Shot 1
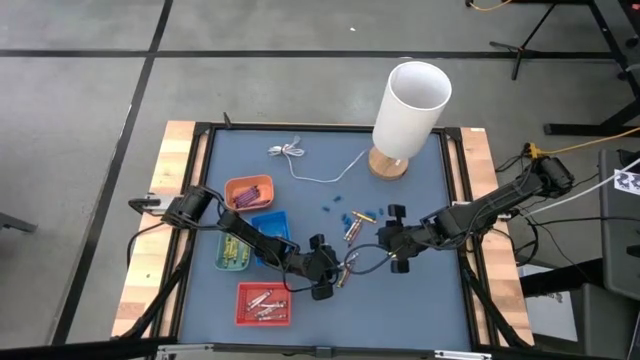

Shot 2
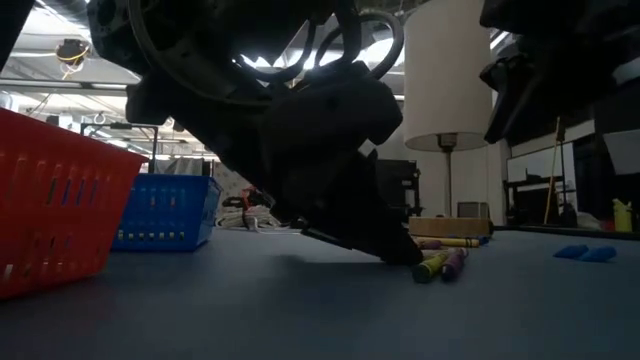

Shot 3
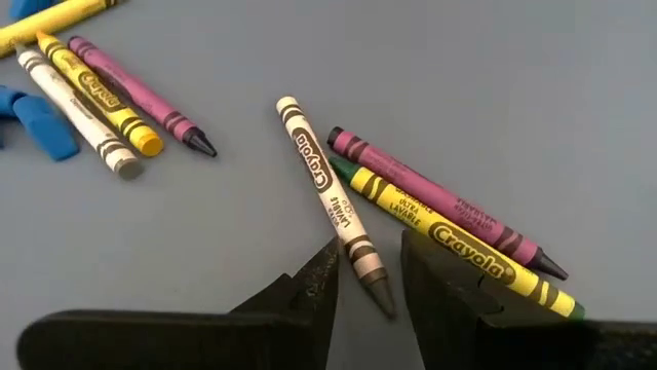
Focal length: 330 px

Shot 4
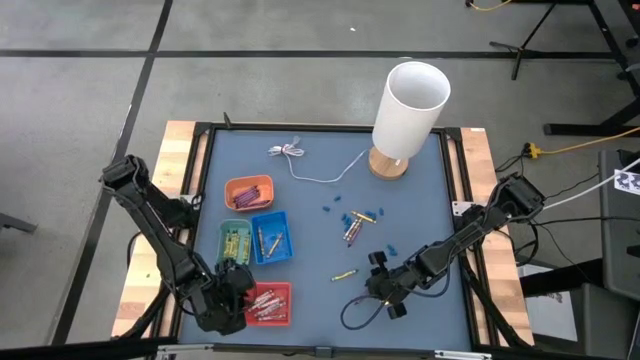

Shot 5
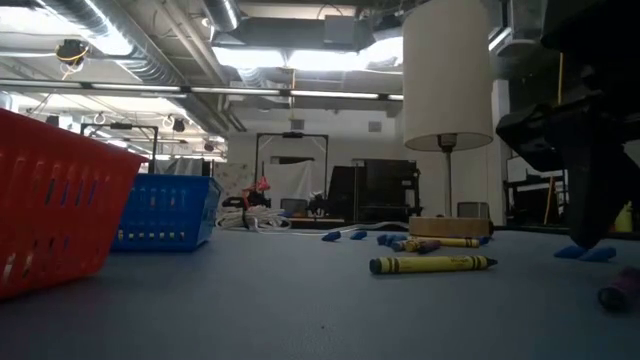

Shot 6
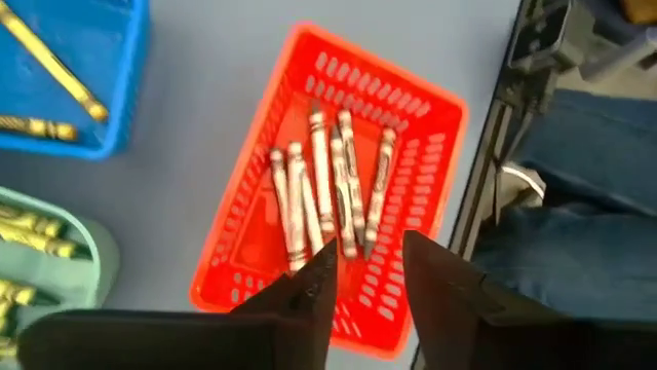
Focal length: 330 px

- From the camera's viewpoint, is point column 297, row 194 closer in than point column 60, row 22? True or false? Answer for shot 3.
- True.
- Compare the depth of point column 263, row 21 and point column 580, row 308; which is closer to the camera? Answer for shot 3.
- Point column 580, row 308.
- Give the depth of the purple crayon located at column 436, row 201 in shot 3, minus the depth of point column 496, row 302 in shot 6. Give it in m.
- 0.045 m.
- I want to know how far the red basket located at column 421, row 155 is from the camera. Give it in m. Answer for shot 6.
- 0.218 m.
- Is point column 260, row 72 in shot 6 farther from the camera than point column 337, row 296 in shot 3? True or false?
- True.
